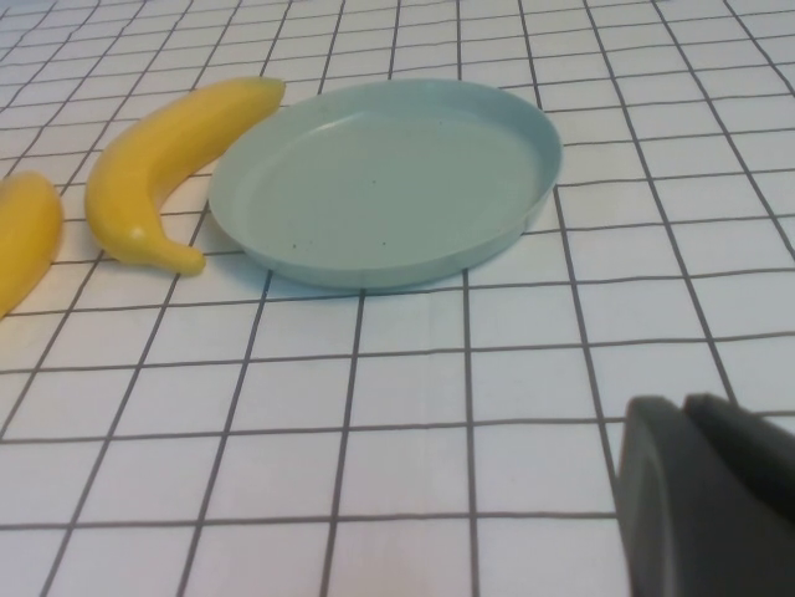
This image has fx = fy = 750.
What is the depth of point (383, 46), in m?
0.552
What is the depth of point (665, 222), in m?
0.362
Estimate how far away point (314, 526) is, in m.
0.261
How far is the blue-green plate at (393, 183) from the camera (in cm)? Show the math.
Actual span ~ 18.1 cm
Edges: (210, 202), (559, 167)
Span in the image = sqrt((559 - 210)**2 + (202 - 167)**2) = 351 px
Distance = focal length * actual span / span in the image = 750 * 18.1 / 351 = 38.7 cm
